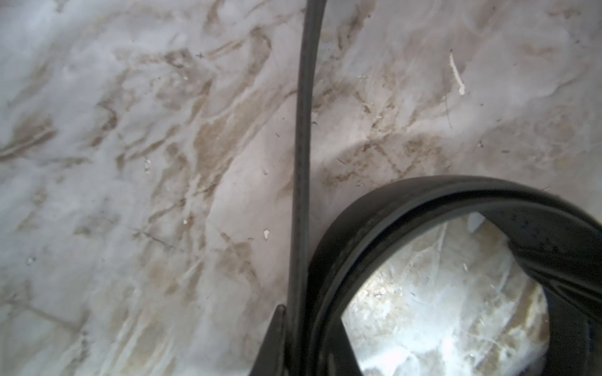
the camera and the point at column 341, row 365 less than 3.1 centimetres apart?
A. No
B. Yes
A.
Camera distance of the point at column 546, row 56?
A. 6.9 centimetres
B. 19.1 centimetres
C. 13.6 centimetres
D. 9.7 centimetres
D.
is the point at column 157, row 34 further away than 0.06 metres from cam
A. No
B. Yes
B.
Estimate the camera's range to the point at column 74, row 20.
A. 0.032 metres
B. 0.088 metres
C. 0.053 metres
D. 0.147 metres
B.
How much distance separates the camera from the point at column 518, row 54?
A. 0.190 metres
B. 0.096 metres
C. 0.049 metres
B.
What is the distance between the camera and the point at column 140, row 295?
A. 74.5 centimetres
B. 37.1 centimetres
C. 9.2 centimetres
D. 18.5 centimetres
C.
